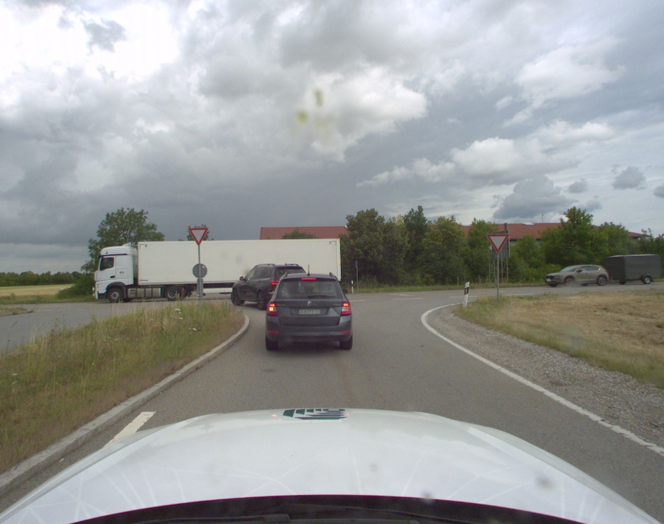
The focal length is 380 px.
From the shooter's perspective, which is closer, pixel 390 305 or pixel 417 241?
pixel 390 305

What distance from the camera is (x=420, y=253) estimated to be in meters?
47.0

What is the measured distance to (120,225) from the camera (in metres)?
34.2

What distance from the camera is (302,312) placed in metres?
6.58

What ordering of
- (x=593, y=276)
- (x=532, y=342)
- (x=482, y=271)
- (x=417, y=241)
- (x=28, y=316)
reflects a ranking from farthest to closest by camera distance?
1. (x=417, y=241)
2. (x=482, y=271)
3. (x=593, y=276)
4. (x=28, y=316)
5. (x=532, y=342)

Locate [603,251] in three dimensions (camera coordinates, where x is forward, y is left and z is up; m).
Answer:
(43.43, -29.55, 1.10)

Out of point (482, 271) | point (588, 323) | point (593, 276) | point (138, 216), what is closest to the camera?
point (588, 323)

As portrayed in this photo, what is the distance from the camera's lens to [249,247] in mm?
25696

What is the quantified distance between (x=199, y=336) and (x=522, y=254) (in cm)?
4564

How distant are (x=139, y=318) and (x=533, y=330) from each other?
1012cm

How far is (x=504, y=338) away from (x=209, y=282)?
20180 millimetres

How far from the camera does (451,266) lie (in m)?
38.9

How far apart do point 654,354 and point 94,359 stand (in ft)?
29.7

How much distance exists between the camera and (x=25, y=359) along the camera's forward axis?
601 centimetres

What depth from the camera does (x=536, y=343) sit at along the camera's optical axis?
7730 millimetres

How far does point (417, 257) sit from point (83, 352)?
3855cm

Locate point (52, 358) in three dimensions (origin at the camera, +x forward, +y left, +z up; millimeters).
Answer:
(5268, 4073, -1386)

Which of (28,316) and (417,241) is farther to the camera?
(417,241)

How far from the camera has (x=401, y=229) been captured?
4692 cm

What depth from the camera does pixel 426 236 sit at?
137 ft

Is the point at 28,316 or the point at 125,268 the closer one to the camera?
the point at 28,316

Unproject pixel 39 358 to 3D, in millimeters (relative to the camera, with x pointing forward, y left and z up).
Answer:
(5574, 4524, -1473)

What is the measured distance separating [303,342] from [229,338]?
6.41 feet
